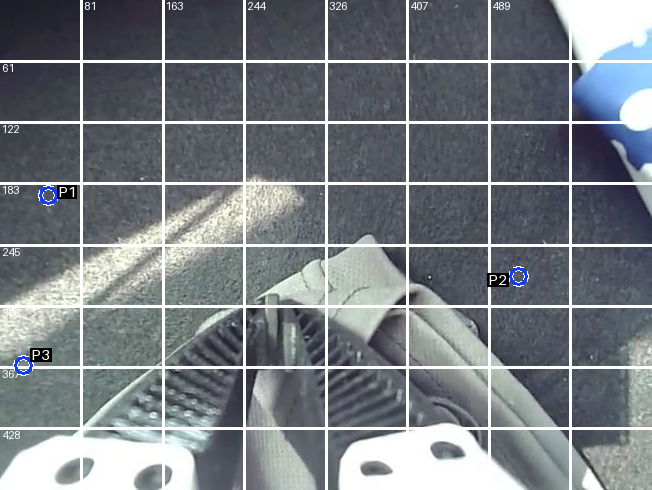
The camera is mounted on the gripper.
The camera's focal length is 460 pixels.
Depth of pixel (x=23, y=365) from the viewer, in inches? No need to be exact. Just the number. 6
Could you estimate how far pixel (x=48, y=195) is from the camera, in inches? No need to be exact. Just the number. 6
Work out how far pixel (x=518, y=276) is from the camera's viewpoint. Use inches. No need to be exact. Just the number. 6
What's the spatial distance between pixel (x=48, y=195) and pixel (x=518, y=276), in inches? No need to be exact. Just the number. 6
